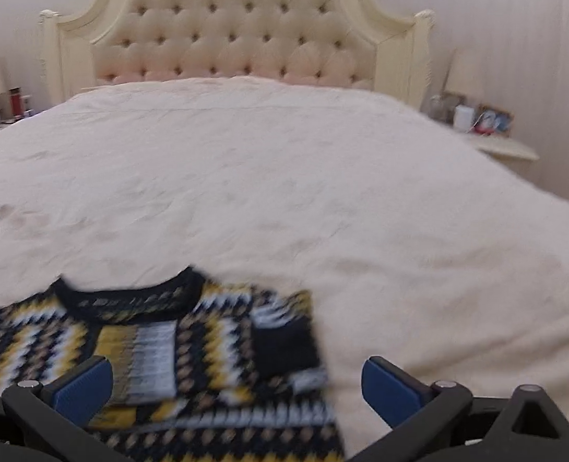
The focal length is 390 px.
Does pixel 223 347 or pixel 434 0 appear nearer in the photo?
pixel 223 347

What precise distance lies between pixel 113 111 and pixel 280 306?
1.106 meters

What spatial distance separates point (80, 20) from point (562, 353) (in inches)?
78.08

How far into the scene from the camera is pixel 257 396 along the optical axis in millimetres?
325

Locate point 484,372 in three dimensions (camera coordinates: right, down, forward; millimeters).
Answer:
(210, 138, 345)

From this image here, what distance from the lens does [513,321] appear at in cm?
37.9

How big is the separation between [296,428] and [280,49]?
1.566m

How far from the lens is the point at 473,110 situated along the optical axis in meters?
1.587

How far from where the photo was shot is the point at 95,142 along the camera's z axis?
3.146 feet

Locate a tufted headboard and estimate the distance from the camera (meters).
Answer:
[236,37], 1.514 meters

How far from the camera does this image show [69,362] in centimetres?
33.4

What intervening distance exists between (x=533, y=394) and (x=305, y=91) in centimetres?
142.3

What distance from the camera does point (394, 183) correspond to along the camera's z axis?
798 mm

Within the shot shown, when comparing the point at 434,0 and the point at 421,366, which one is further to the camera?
the point at 434,0

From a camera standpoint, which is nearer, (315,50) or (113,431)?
(113,431)

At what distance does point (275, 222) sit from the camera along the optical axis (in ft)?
2.046

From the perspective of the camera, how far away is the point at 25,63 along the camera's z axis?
1.510m

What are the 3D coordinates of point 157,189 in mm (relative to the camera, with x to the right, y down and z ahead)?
(-242, -83, 719)
